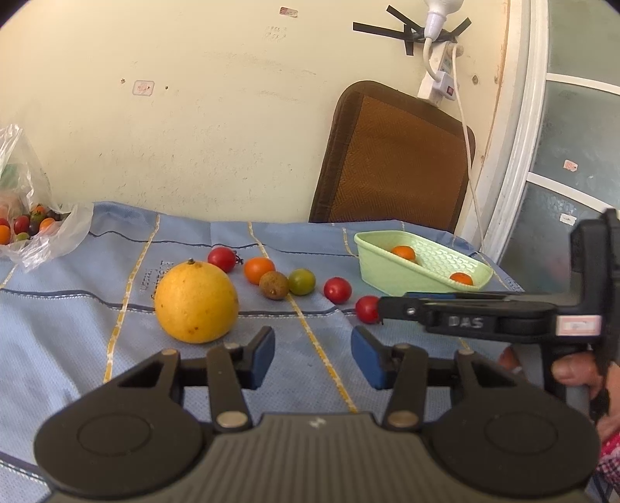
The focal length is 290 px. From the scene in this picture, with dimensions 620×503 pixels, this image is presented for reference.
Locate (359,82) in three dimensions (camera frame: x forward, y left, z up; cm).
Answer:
(42.3, -7.2, 31.9)

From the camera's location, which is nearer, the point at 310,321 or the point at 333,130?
the point at 310,321

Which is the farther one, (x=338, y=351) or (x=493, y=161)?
(x=493, y=161)

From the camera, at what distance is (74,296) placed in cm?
18.2

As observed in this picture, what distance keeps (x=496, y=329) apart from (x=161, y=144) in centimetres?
48.6

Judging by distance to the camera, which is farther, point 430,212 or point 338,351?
point 430,212

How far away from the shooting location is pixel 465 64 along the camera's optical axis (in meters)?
0.490

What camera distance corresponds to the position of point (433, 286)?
0.298 m

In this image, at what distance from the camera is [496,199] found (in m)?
0.641

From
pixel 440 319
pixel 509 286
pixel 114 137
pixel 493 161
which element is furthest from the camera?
pixel 493 161

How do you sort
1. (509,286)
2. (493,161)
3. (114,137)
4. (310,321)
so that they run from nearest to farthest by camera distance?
(310,321) → (114,137) → (509,286) → (493,161)

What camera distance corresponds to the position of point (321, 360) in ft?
0.708

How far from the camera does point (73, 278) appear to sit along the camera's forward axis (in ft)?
0.659

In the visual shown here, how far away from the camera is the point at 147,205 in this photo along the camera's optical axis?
0.417m

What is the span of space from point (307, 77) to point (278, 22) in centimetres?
11.7

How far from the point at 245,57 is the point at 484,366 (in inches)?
19.47

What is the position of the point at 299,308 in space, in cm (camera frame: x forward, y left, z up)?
(27.8, 1.7, -4.0)

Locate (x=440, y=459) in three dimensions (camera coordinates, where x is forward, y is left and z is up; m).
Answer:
(0.045, -0.025, -0.039)

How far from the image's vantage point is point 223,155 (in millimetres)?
431

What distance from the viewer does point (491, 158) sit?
0.612 meters

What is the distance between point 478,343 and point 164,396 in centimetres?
31.1

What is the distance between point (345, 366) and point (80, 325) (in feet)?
0.696

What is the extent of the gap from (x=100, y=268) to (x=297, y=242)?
300 mm
